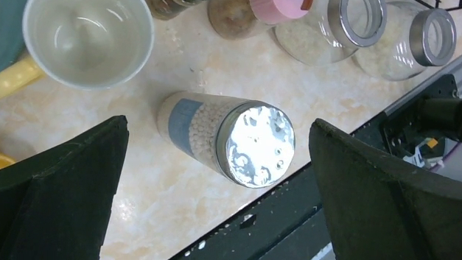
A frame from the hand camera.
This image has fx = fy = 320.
- Picture a shutter sliding down over the image from the top. Which gets covered first: the silver-lidded jar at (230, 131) or the white cup?
- The white cup.
- A mislabeled point sits on the silver-lidded jar although it was supposed to mark the white cup. Is the mistake an offset to the right or left?
- Right.
- After mirroring the image left-to-right, would the white cup sit to the left or right of the silver-lidded jar?
- Right.
- Suppose a depth-based mist overlay is applied to the picture. Which of the white cup or the silver-lidded jar would be hidden more by the mist?
- The white cup.
